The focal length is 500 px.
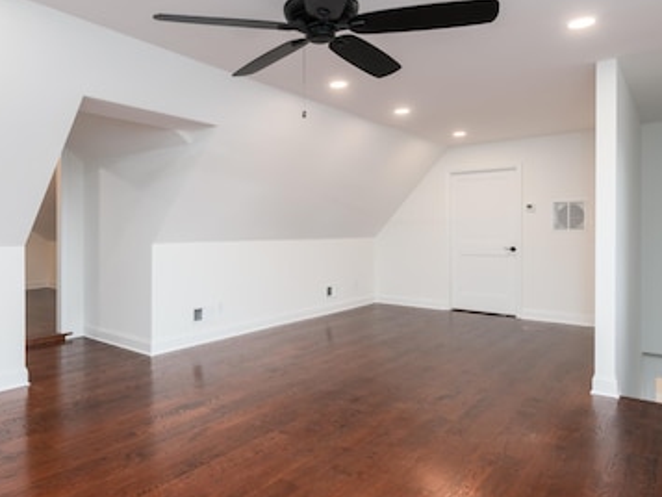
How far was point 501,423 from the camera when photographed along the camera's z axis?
3.21 metres

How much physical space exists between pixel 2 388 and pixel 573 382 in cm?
421

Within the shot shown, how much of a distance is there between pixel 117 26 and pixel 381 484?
2.96 metres

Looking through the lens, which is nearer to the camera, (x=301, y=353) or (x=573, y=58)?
(x=573, y=58)

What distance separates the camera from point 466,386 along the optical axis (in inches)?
154

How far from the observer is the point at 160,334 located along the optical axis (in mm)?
4572

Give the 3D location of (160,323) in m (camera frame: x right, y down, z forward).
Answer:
(-1.60, 0.69, 4.57)

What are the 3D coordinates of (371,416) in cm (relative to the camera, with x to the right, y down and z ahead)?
(24, 104, 325)

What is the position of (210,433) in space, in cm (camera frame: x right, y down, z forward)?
(-71, 106, 290)

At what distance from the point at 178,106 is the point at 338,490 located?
9.01ft

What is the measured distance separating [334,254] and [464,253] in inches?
70.3

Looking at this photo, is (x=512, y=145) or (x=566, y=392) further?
(x=512, y=145)

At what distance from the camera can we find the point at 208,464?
2.52m

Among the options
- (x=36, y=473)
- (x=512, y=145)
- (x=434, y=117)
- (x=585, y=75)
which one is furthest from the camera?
(x=512, y=145)

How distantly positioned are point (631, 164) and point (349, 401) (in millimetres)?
3422

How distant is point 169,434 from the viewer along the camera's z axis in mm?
2848

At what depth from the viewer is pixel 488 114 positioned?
5.32 metres

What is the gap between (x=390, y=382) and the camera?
12.9 feet

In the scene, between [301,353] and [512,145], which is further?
[512,145]

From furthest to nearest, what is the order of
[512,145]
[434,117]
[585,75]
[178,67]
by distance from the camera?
[512,145]
[434,117]
[585,75]
[178,67]

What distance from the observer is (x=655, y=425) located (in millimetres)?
3276

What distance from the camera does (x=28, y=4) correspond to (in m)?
2.60

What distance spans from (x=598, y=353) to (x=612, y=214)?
1.01 m
